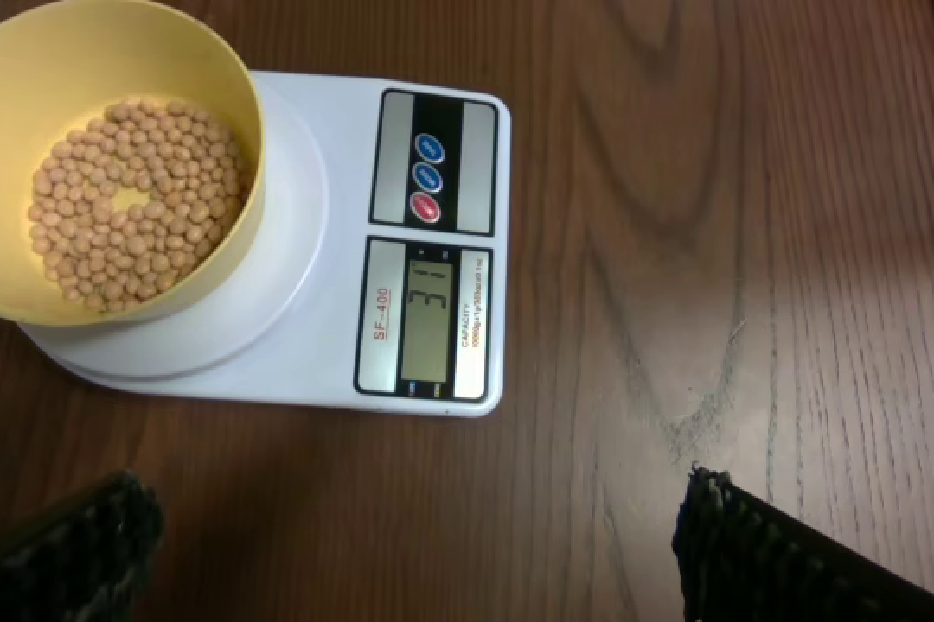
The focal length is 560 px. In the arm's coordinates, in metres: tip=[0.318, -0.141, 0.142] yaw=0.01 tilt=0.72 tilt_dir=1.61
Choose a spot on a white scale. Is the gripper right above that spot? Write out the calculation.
White scale: at (351, 320)
Going straight down, the gripper lands at: (428, 481)
Gap right in the picture ≈ -0.032 m
Gap up in the picture ≈ 0.065 m
Picture right, in the arm's axes = (cos(yaw), sin(yaw)) = (cos(0.01), sin(0.01)) = (1.000, 0.010)
Picture up, in the arm's axes = (-sin(yaw), cos(yaw)) = (-0.010, 1.000)
Move = gap right * picture right + gap up * picture up = -0.032 * (1.000, 0.010) + 0.065 * (-0.010, 1.000) = (-0.033, 0.065) m
Target = tip + move = (0.318, -0.141) + (-0.033, 0.065) = (0.285, -0.076) m
Distance to move = sqrt((-0.033)^2 + 0.065^2) = 0.073 m
Lined up (within 0.02 m)? 0.073 >= 0.02, so no
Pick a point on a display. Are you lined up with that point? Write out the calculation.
Display: at (428, 275)
Going straight down, the gripper lands at: (428, 481)
Gap right in the picture ≈ 0.000 m
Gap up in the picture ≈ 0.086 m
Picture right, in the arm's axes = (cos(yaw), sin(yaw)) = (cos(0.01), sin(0.01)) = (1.000, 0.010)
Picture up, in the arm's axes = (-sin(yaw), cos(yaw)) = (-0.010, 1.000)
Move = gap right * picture right + gap up * picture up = 0.000 * (1.000, 0.010) + 0.086 * (-0.010, 1.000) = (-0.001, 0.086) m
Target = tip + move = (0.318, -0.141) + (-0.001, 0.086) = (0.317, -0.055) m
Distance to move = sqrt((-0.001)^2 + 0.086^2) = 0.086 m
Lined up (within 0.02 m)? 0.086 >= 0.02, so no
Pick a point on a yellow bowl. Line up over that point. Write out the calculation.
Yellow bowl: at (78, 54)
Going straight down, the gripper lands at: (428, 481)
Gap right in the picture ≈ -0.133 m
Gap up in the picture ≈ 0.157 m
Picture right, in the arm's axes = (cos(yaw), sin(yaw)) = (cos(0.01), sin(0.01)) = (1.000, 0.010)
Picture up, in the arm's axes = (-sin(yaw), cos(yaw)) = (-0.010, 1.000)
Move = gap right * picture right + gap up * picture up = -0.133 * (1.000, 0.010) + 0.157 * (-0.010, 1.000) = (-0.135, 0.156) m
Target = tip + move = (0.318, -0.141) + (-0.135, 0.156) = (0.183, 0.015) m
Distance to move = sqrt((-0.135)^2 + 0.156^2) = 0.206 m
Lined up to begin with (within 0.02 m)? 0.206 >= 0.02, so no
